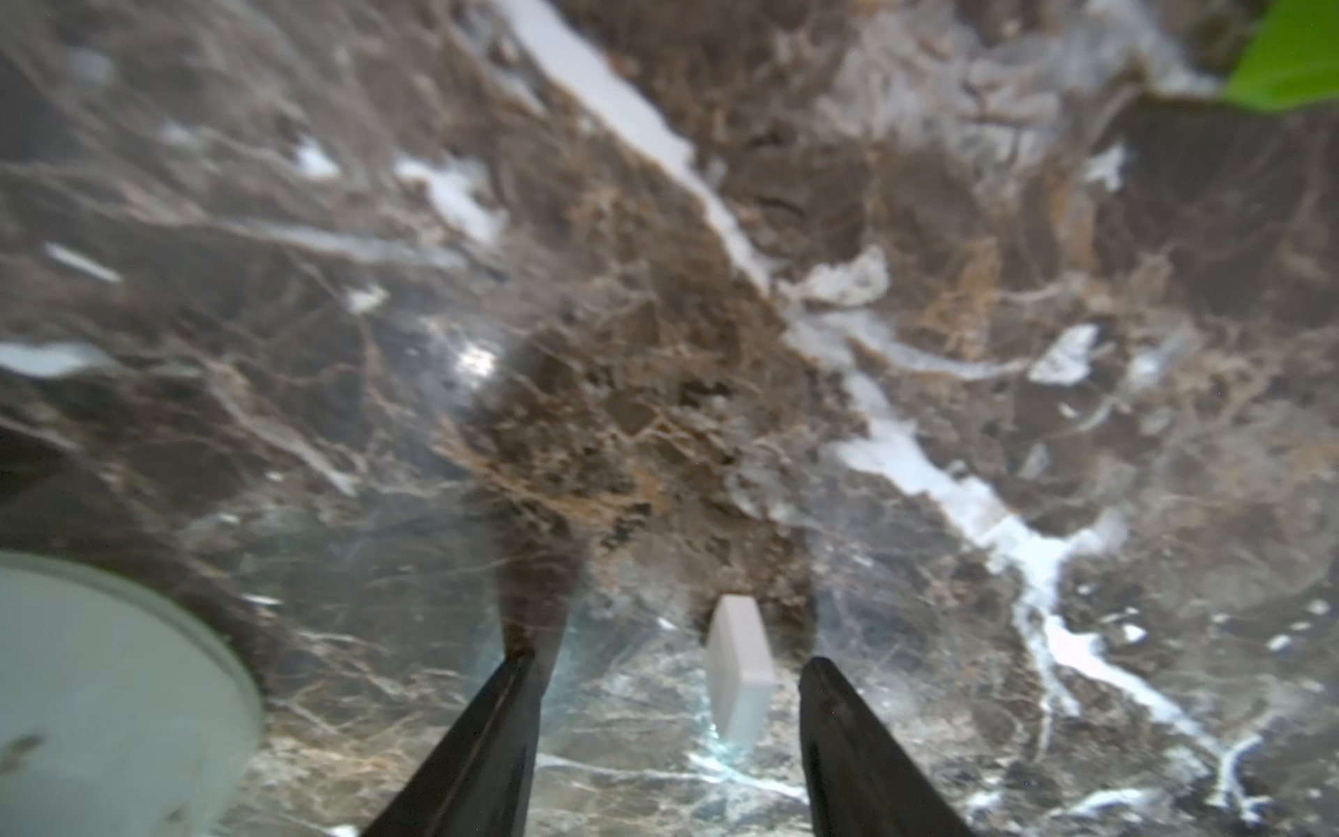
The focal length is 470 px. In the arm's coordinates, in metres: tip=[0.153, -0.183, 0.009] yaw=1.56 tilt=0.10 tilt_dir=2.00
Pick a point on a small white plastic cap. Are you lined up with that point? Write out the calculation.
Small white plastic cap: at (741, 672)
Going straight down, the gripper lands at: (663, 672)
Gap right in the picture ≈ 0.012 m
Gap up in the picture ≈ 0.018 m
Picture right, in the arm's axes = (cos(yaw), sin(yaw)) = (cos(1.56), sin(1.56)) = (0.011, 1.000)
Picture up, in the arm's axes = (-sin(yaw), cos(yaw)) = (-1.000, 0.011)
Move = gap right * picture right + gap up * picture up = 0.012 * (0.011, 1.000) + 0.018 * (-1.000, 0.011) = (-0.018, 0.012) m
New position = tip + move = (0.153, -0.183) + (-0.018, 0.012) = (0.135, -0.171) m
Length of the move = sqrt((-0.018)^2 + 0.012^2) = 0.022 m
Lined up (within 0.02 m)? 0.022 >= 0.02, so no
